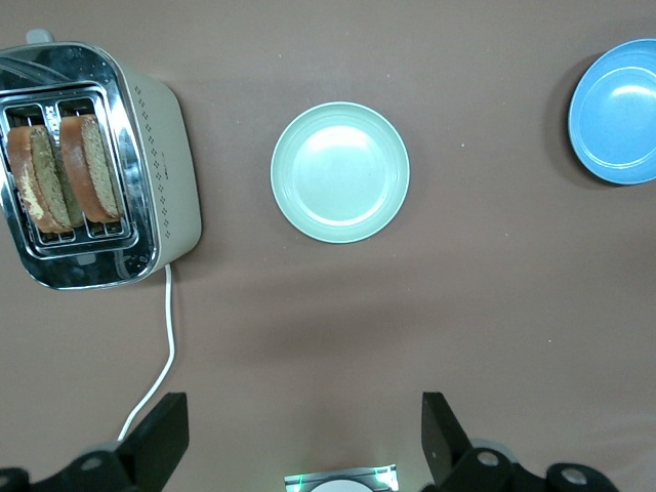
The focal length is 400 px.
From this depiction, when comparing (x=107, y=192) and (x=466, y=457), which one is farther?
(x=107, y=192)

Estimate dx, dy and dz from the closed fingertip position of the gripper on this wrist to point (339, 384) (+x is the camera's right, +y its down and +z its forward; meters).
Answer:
(0.024, 0.160, 0.493)

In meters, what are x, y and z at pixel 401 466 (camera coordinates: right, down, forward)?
(0.123, 0.379, 0.691)

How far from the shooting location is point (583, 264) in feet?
2.061

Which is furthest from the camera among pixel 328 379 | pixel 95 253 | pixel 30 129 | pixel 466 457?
pixel 328 379

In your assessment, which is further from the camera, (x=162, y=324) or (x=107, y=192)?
(x=162, y=324)

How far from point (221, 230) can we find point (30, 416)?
1.499 ft

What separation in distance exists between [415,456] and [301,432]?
20.4cm

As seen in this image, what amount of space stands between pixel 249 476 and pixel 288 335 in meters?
0.272

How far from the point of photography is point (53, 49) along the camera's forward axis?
1.258 feet

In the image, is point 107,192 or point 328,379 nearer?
point 107,192

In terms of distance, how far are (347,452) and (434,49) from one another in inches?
25.87

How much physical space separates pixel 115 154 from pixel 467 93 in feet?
1.545

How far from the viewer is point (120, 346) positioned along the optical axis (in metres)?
0.634

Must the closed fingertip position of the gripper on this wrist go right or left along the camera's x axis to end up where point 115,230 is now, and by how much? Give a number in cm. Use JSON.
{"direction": "left", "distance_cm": 22.1}

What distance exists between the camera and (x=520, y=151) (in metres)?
0.592

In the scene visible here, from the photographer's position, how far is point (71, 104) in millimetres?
396

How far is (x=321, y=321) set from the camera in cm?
63.5

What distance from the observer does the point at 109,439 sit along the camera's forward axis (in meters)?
0.666

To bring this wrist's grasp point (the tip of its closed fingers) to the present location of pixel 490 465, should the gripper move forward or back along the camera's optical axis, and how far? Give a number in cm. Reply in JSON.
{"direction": "back", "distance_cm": 6.4}

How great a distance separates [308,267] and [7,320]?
1.582 feet

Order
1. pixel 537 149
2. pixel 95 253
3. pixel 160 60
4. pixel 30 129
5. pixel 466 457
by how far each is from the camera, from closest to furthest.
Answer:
pixel 466 457 < pixel 30 129 < pixel 95 253 < pixel 160 60 < pixel 537 149

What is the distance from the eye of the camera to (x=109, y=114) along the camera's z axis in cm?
39.6

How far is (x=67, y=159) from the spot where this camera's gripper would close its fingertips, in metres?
0.333

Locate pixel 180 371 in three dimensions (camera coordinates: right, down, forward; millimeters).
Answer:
(-246, 198, 646)

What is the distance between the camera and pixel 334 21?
0.550 m

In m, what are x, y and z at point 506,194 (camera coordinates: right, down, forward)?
(0.268, -0.086, 0.604)
